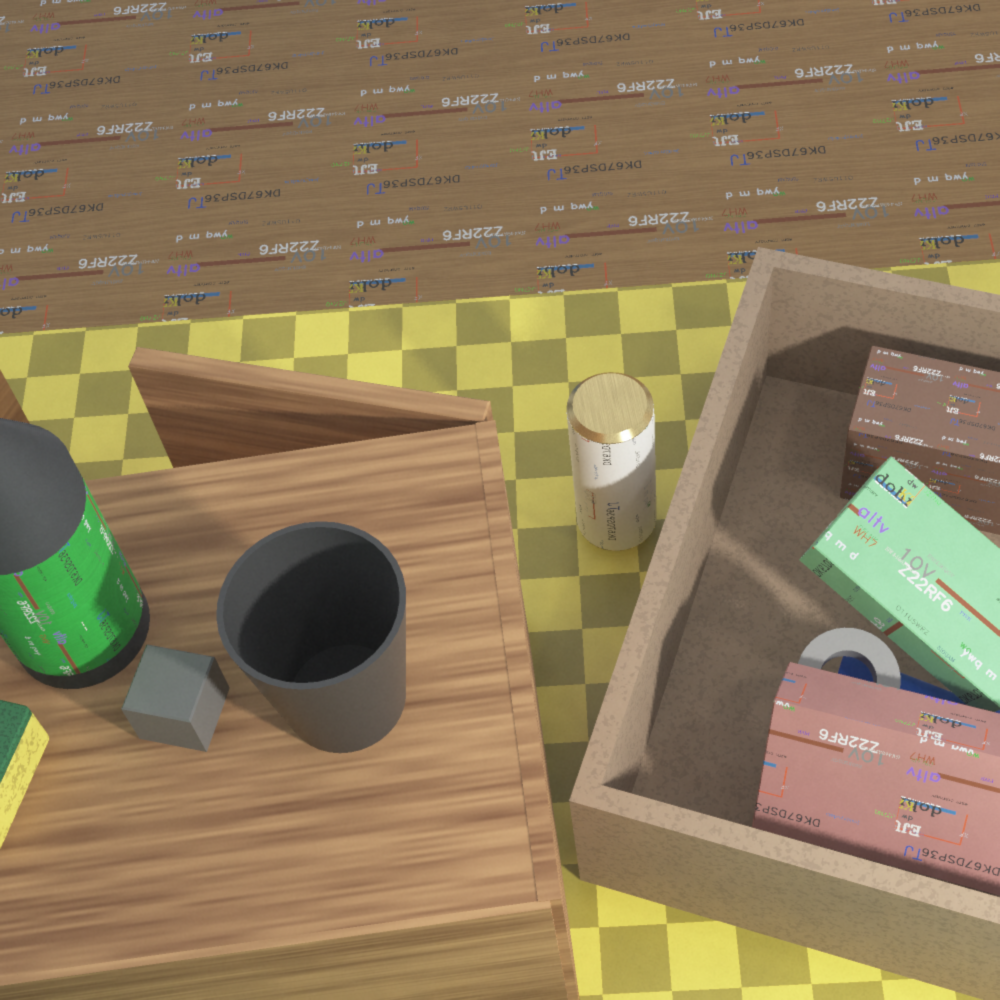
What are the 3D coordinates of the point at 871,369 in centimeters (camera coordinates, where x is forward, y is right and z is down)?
(110.0, 23.4, -8.2)

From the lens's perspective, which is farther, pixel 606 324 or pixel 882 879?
pixel 606 324

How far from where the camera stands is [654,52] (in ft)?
7.72

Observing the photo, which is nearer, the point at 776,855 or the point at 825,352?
the point at 776,855

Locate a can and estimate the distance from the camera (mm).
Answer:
(613, 460), 1061 mm

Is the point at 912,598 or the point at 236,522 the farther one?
the point at 912,598

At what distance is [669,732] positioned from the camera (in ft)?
3.54

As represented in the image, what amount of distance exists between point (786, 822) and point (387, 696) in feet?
0.92

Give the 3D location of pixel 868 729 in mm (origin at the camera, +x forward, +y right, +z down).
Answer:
(923, 195, 121)

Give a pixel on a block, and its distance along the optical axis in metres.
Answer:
(176,697), 0.821 metres

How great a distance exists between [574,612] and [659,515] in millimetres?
92

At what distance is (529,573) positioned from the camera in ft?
3.78

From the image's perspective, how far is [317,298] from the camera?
217.4 cm

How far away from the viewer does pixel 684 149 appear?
2254 mm

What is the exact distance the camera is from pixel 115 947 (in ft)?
2.61

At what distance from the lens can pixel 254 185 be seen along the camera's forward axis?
7.502ft

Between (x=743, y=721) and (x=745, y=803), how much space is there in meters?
0.05

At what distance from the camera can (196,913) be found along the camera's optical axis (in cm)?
80.0

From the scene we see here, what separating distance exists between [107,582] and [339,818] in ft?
0.51
